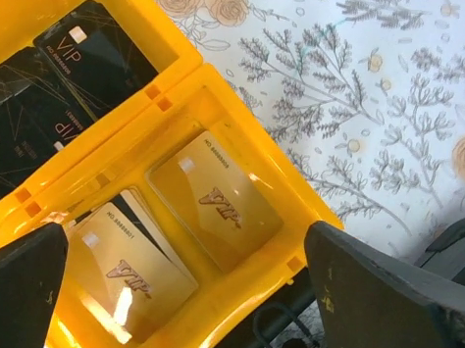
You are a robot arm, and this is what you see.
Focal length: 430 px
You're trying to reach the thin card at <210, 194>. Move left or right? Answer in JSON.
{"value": "right"}
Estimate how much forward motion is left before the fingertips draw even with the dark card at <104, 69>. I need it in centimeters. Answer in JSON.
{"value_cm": 16.9}
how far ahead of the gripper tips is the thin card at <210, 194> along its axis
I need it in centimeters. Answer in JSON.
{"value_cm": 9.7}
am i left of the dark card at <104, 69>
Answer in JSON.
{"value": false}
